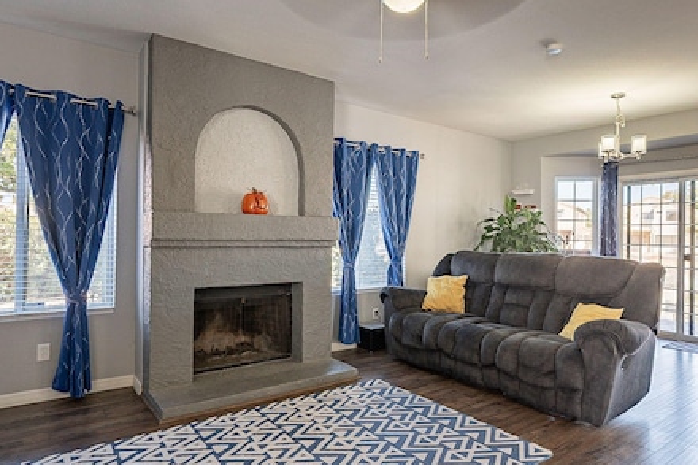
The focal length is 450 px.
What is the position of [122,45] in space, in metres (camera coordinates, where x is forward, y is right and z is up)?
(3.65, -1.78, 1.48)

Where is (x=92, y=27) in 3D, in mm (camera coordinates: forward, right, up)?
(3331, -1842, 1477)

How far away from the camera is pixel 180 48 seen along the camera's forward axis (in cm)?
347

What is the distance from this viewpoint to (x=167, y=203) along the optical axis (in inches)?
136

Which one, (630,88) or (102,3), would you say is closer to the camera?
(102,3)

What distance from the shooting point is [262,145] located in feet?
13.2

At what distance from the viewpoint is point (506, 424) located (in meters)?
3.03

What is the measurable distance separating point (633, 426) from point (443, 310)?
1.91 metres

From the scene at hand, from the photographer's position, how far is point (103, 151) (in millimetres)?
3615

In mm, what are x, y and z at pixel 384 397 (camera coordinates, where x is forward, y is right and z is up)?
(3497, 287, -1296)

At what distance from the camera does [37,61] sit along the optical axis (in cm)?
344

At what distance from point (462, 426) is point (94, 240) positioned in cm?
305

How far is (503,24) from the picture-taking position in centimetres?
302

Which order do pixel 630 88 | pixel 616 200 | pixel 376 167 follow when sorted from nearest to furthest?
pixel 630 88 < pixel 376 167 < pixel 616 200

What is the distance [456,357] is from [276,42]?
9.74 feet

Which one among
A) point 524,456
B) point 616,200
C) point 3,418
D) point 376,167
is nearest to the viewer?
point 524,456

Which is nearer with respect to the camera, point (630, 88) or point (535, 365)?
point (535, 365)

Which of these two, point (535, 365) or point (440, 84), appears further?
point (440, 84)

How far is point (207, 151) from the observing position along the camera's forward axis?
376 cm

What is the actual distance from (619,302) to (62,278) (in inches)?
171

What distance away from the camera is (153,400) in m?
3.26

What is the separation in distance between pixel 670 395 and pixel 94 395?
461cm

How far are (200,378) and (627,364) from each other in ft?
10.5
